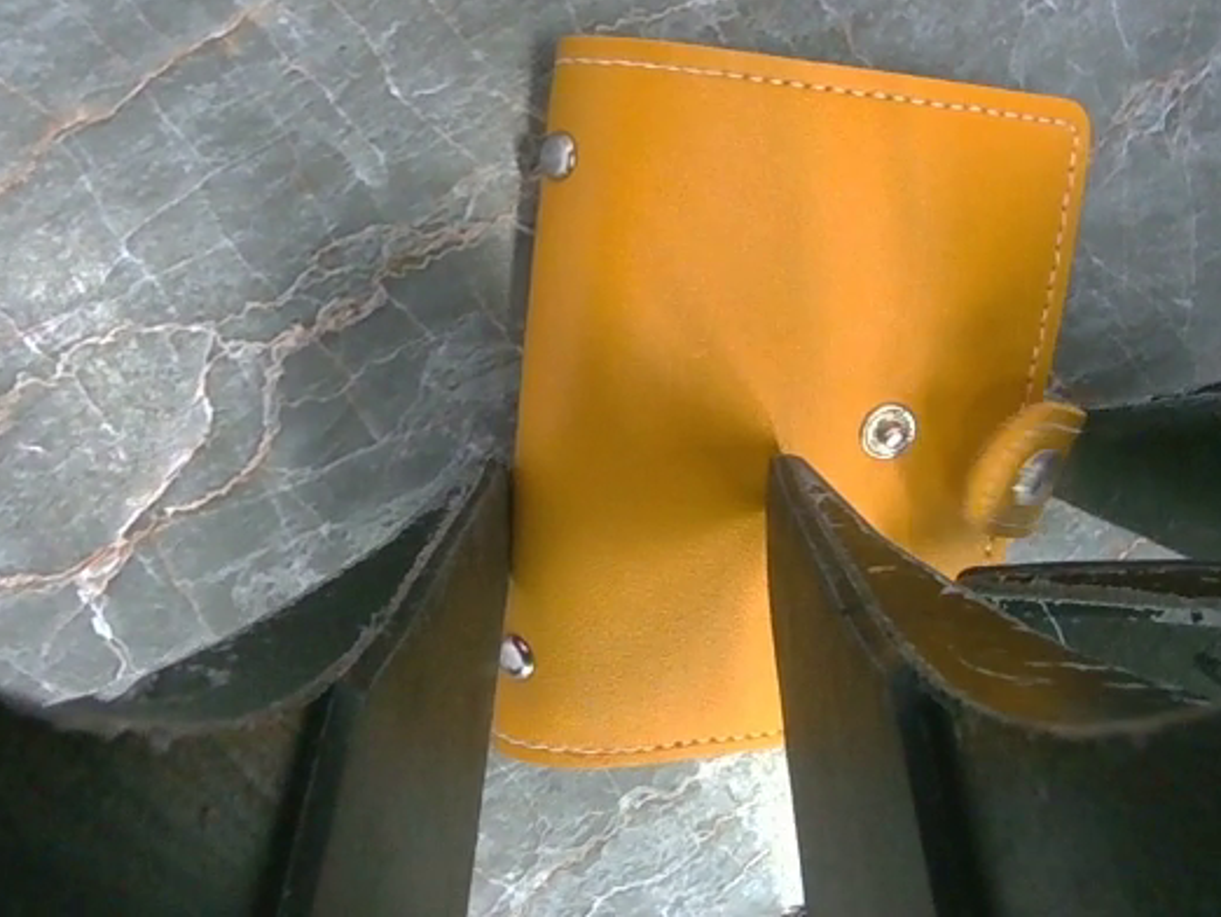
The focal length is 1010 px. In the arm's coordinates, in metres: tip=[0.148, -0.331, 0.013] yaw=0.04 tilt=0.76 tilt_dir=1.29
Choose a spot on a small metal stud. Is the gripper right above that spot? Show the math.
Small metal stud: pixel (890, 426)
Where the gripper would land: (634, 484)
Gap right in the image ≈ 0.040 m
Gap up in the image ≈ 0.006 m
Image right, in the arm's axes = (cos(yaw), sin(yaw)) = (cos(0.04), sin(0.04)) = (0.999, 0.040)
Image up, in the arm's axes = (-sin(yaw), cos(yaw)) = (-0.040, 0.999)
Move = gap right × image right + gap up × image up = 0.040 × (0.999, 0.040) + 0.006 × (-0.040, 0.999) = (0.040, 0.008) m
Target = tip + move = (0.148, -0.331) + (0.040, 0.008) = (0.188, -0.323) m
Length of the move = √(0.040² + 0.008²) = 0.041 m
Lined up (within 0.02 m)? 0.041 ≥ 0.02, so no
